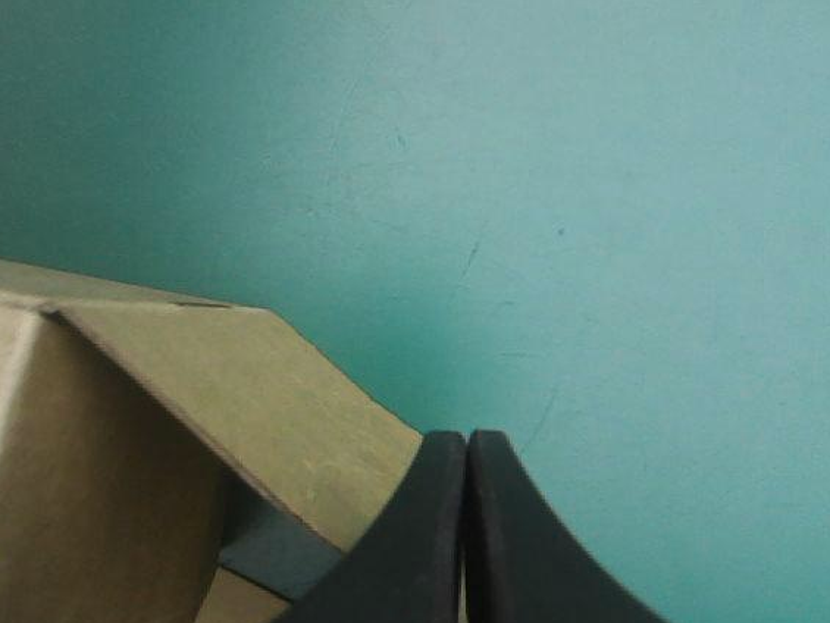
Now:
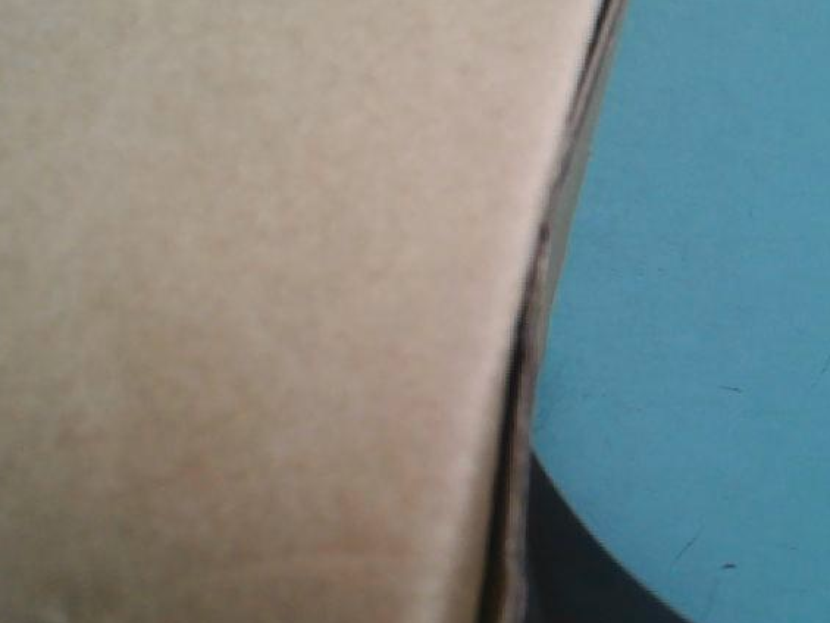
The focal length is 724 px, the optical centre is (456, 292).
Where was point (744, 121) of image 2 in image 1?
[351, 63]
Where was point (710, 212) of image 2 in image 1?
[333, 158]
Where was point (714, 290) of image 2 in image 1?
[345, 230]
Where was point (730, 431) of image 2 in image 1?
[370, 346]
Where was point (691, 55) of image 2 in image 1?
out of view
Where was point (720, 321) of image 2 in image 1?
[353, 256]
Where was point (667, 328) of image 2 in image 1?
[311, 271]
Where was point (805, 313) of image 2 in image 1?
[419, 237]
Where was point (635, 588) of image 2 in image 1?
on the gripper
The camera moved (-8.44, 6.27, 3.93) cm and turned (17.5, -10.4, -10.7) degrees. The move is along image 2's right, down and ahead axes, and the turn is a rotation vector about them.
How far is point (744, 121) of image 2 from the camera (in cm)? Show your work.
Match in image 1: (351, 63)
Lens distortion: small
With the camera's turn undone = (351, 63) rotated by (-17.5, 10.4, 10.7) degrees = (507, 289)
Parallax in x = 507 - 744 = -237 px
Pixels from centre = 507 - 456 = 51 px
Depth = (focal length * move right - pixels from centre * move ahead) / parallax = (724 * (-8.44) - 51 * 3.93) / (-237) = (-6110.56 - 200.43) / (-237) = -6310.99 / (-237) = 26.6 cm
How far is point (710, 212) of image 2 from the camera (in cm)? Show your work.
Match in image 1: (333, 158)
Lens distortion: small
With the camera's turn undone = (333, 158) rotated by (-17.5, 10.4, 10.7) degrees = (472, 373)
Parallax in x = 472 - 710 = -238 px
Pixels from centre = 472 - 456 = 16 px
Depth = (focal length * move right - pixels from centre * move ahead) / parallax = (724 * (-8.44) - 16 * 3.93) / (-238) = (-6110.56 - 62.88) / (-238) = -6173.44 / (-238) = 25.9 cm
